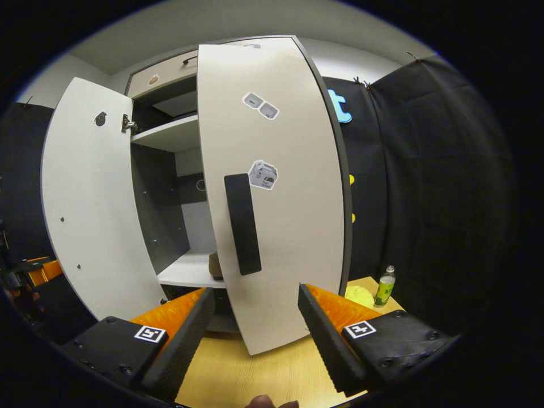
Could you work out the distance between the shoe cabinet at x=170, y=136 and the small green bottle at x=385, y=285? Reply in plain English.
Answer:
The vector from the shoe cabinet at x=170, y=136 to the small green bottle at x=385, y=285 has a length of 93.2 cm.
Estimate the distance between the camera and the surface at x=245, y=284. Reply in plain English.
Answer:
The z-distance from the camera to the surface at x=245, y=284 is 29.0 cm.
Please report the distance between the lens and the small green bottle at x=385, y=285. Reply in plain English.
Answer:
From the viewpoint of this photo, the small green bottle at x=385, y=285 is 54.0 cm away.
